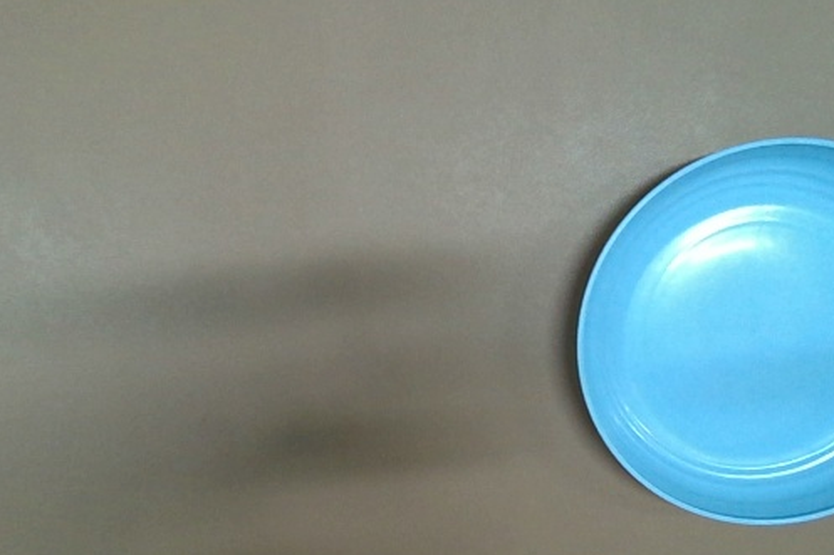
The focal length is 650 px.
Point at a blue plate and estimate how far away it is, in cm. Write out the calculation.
Pixel: (764, 337)
Endpoints: (765, 141), (765, 522)
Span in the image = 522 - 141 = 381 px
Real span ~ 19.5 cm
Distance from the camera = focal length * real span / span in the image = 650 * 19.5 / 381 = 33.3 cm
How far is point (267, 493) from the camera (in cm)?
38.3
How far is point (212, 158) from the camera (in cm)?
35.2
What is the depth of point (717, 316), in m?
0.341
